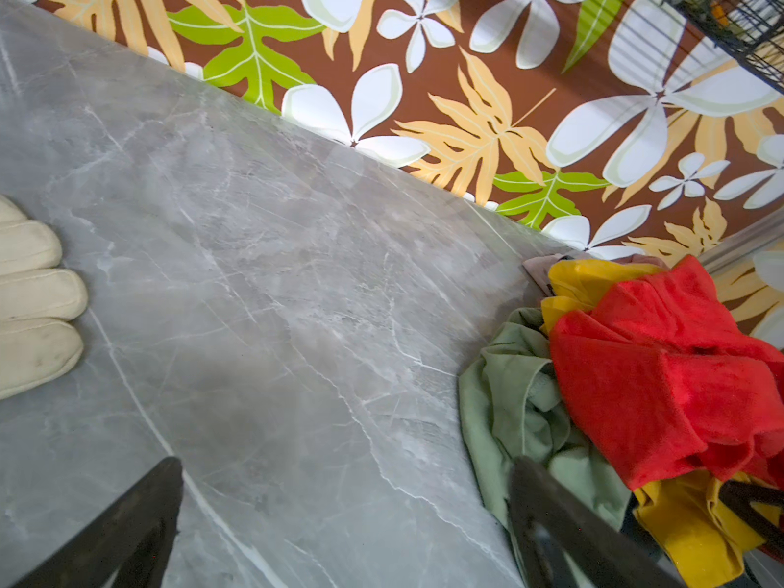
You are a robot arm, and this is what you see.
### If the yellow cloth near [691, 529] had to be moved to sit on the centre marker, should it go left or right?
left

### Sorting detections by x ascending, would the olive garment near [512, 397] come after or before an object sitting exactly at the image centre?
after

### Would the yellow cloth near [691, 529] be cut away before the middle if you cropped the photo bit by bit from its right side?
yes

